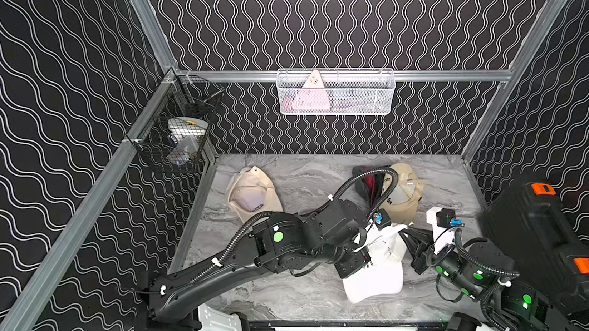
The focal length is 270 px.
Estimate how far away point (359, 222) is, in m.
0.42
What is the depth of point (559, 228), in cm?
69.5
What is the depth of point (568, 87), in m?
0.73
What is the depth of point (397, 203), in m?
1.01
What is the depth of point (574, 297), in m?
0.61
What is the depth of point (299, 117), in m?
1.13
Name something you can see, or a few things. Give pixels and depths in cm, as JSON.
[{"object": "pink triangular card", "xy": [309, 99], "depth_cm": 89.4}, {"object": "black plastic tool case", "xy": [529, 226], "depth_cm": 75.6}]
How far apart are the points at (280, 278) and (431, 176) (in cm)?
76.0
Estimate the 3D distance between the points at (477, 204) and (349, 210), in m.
0.86
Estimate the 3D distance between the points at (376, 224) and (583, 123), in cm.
63.9
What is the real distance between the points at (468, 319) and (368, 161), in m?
0.72
